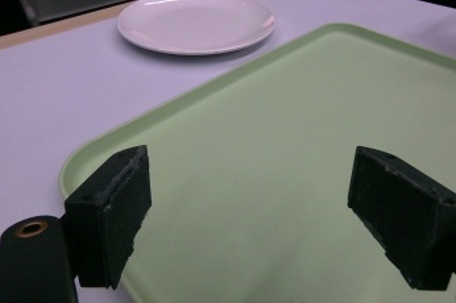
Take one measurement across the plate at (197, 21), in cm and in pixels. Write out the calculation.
Actual size ~ 20.2 cm
Edge pixels: (116, 22), (274, 22)
Size in the image = 274 - 116 = 158 px
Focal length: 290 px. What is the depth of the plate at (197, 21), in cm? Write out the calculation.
Depth = focal length * actual size / size in the image = 290 * 20.2 / 158 = 37.1 cm
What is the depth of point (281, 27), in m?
0.40
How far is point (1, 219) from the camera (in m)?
0.18
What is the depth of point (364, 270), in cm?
16.4
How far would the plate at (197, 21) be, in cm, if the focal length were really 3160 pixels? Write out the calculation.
Depth = focal length * actual size / size in the image = 3160 * 20.2 / 158 = 404.0 cm
